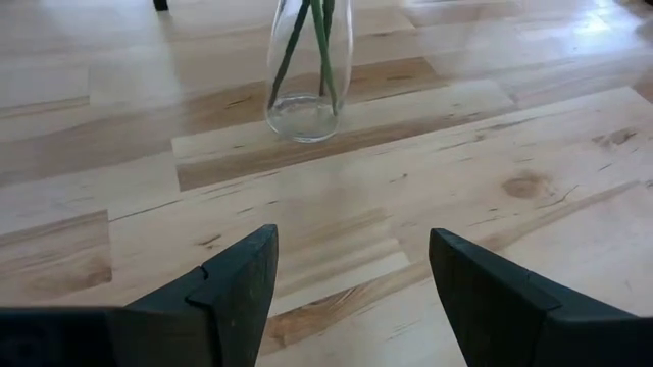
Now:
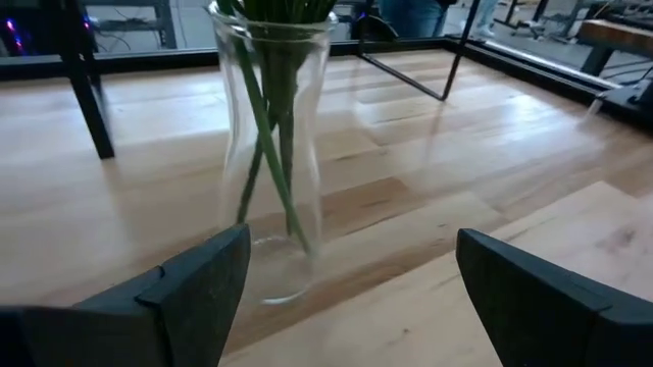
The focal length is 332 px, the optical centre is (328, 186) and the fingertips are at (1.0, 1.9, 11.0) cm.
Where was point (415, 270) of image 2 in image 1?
[424, 135]
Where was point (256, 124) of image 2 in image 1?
out of view
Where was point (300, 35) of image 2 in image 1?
out of view
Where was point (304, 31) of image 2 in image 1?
out of view
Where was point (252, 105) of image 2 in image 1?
out of view
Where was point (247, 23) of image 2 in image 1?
out of view
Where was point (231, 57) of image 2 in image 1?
out of view
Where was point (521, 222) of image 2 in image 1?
[531, 111]
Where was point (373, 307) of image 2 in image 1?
[384, 155]
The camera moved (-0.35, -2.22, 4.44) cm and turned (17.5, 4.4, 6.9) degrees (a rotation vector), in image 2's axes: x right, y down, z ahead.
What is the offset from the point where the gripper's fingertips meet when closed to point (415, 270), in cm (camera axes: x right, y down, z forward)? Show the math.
Same point in image 1: (424, 135)
Lens distortion: small
With the camera's turn undone = (424, 135) rotated by (-17.5, -4.4, -6.9) degrees = (396, 228)
Disparity in y = 228 - 270 = -42 px
Pixels from centre = 228 - 186 = 42 px
Depth = (focal length × move down - pixels from centre × move ahead) / disparity = (332 × (-2.22) - 42 × 4.44) / (-42) = (-737.04 - 186.48) / (-42) = -923.52 / (-42) = 22.0 cm
Right of the camera = (x - centre x) × depth / focal length = (415 - 328) × 22.0 / 332 = 5.8 cm
Down from the camera = (y - centre y) × depth / focal length = (270 - 186) × 22.0 / 332 = 5.6 cm
From the fingertips = (right, down, depth) - fingertips = (5.8, 5.6, 22.0) - (1.0, 1.9, 11.0) = (4.8, 3.7, 11.0) cm
Between the fingers? no
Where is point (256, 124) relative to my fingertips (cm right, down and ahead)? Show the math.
Same point in image 1: out of view, so can't triangulate
Estimated depth ≈ 14.0 cm
Right of the camera = (x - centre x) × depth / focal length = (256 - 328) × 14.0 / 332 = -3.0 cm
Down from the camera = (y - centre y) × depth / focal length = (124 - 186) × 14.0 / 332 = -2.6 cm
From the fingertips = (right, down, depth) - fingertips = (-3.0, -2.6, 14.0) - (1.0, 1.9, 11.0) = (-4.0, -4.5, 3.0) cm
Between the fingers? no
